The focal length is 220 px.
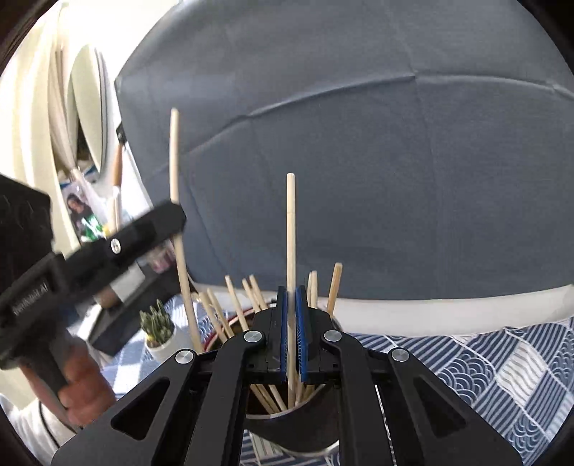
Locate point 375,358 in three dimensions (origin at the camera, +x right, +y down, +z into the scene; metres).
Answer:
(0.035, 0.047, 0.073)

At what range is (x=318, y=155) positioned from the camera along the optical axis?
0.807 ft

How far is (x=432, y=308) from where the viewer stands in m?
0.278

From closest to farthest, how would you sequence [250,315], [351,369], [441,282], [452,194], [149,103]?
[351,369], [250,315], [452,194], [441,282], [149,103]

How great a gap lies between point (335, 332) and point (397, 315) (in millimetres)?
278

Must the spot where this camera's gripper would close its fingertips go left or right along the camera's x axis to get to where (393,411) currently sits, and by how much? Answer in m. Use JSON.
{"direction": "right", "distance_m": 0.035}

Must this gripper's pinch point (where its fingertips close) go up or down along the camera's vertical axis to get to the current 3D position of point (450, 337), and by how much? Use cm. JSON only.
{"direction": "down", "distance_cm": 10.1}

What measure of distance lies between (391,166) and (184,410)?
25.9cm

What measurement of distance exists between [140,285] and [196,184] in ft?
1.151

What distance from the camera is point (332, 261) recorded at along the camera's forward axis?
32.4 cm

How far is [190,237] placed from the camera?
0.466 metres

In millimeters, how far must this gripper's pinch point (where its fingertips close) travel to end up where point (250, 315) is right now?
54

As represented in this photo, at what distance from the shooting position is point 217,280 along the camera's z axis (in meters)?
0.507

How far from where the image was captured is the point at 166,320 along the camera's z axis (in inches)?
11.66

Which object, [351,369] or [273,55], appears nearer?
[351,369]

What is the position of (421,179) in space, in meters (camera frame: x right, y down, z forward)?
(0.149, -0.065, 0.205)

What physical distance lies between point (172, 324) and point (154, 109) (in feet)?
1.304

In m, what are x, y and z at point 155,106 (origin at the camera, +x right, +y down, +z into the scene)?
(-0.253, -0.255, 0.313)

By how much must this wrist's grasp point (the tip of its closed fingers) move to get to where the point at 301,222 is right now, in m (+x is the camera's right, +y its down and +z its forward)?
(0.020, -0.060, 0.181)

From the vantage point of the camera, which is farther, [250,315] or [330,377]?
[250,315]

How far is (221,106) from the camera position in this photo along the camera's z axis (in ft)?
0.862

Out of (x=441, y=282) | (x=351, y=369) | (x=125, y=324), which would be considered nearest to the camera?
(x=351, y=369)

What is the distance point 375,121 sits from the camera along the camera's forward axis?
0.196 meters

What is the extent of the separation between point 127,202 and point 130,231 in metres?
0.643

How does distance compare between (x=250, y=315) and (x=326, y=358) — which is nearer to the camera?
(x=326, y=358)

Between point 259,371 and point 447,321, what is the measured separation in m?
0.316

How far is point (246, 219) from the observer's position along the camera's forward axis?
0.354 meters
